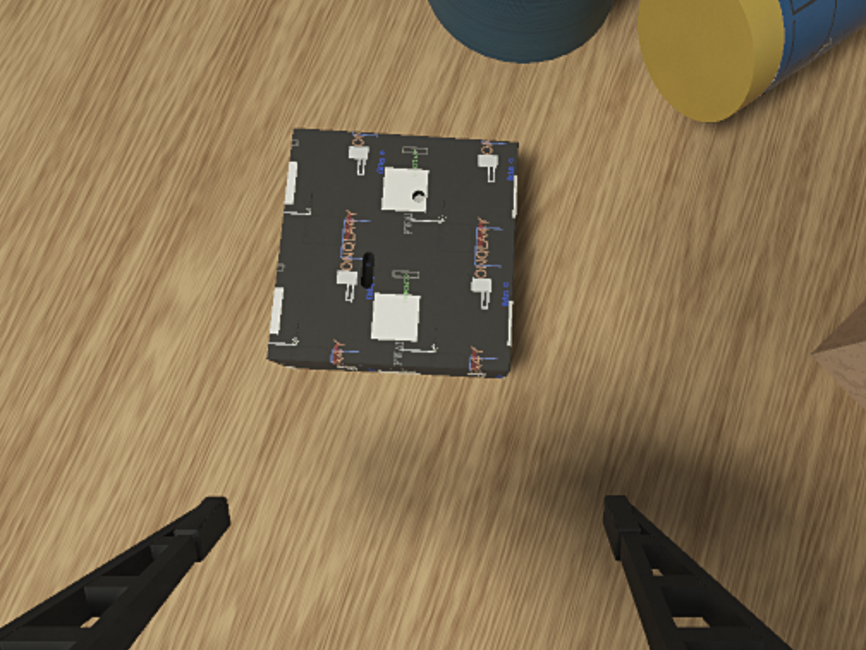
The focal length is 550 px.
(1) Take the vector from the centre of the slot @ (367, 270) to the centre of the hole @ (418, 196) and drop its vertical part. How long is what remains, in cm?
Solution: 4 cm.
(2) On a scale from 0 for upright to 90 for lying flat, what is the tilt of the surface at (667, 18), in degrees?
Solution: 0°.
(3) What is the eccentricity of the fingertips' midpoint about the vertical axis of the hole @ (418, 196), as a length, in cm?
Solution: 12 cm.
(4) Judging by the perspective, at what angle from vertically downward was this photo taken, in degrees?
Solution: 13°.
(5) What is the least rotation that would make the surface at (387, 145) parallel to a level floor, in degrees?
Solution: 0°.
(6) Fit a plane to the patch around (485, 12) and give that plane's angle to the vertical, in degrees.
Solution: 0°.
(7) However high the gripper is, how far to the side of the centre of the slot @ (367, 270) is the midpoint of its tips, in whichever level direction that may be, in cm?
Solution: 9 cm.
